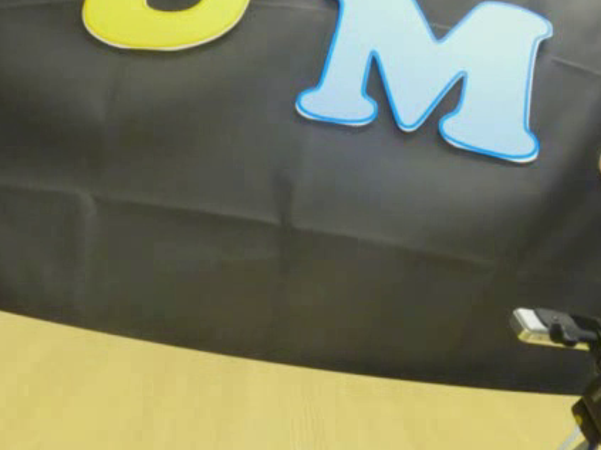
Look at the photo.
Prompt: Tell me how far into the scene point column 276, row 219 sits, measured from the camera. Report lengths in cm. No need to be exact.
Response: ~73 centimetres

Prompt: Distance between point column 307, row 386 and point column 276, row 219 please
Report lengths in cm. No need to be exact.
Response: ~31 centimetres

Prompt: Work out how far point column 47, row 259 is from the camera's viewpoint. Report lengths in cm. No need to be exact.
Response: ~71 centimetres

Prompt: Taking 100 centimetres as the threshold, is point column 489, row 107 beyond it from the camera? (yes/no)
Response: no

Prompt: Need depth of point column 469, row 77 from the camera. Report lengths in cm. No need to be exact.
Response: ~71 centimetres

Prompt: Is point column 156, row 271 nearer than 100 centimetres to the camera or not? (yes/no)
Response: yes

